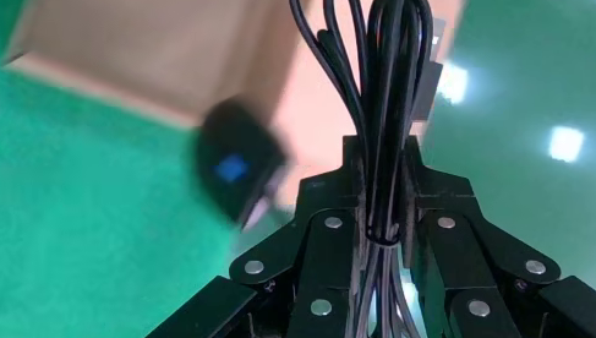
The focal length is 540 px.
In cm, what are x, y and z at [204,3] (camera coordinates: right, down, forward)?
(-6.9, -12.6, 40.8)

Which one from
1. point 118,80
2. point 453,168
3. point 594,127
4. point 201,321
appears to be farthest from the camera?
point 594,127

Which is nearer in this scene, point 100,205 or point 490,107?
point 100,205

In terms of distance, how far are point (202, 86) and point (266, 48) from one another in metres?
0.060

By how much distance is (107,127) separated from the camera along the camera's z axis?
1.268 ft

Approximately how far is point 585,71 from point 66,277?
0.670m

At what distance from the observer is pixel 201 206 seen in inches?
16.96

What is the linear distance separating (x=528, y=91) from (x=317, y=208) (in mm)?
592

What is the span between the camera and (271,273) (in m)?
0.103

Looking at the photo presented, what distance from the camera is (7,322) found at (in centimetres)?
37.3

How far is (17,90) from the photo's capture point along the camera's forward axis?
13.99 inches

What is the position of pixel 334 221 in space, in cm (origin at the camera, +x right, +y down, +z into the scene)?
(0.8, 1.1, 11.5)

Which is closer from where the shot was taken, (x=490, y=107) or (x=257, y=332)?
(x=257, y=332)

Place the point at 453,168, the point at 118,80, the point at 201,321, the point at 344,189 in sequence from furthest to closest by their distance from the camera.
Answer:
the point at 453,168 > the point at 118,80 > the point at 344,189 > the point at 201,321

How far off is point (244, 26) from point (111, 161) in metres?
0.144

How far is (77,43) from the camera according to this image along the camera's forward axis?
0.369 metres

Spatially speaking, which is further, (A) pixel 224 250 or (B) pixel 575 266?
(B) pixel 575 266

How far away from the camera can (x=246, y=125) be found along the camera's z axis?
1.398ft

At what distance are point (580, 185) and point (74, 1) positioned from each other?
678mm

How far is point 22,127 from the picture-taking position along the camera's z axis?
0.360 meters

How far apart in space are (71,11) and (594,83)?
66.8 centimetres

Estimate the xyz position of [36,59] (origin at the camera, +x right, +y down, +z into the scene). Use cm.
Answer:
(-16.7, -7.1, 35.7)

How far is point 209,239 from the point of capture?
17.23 inches
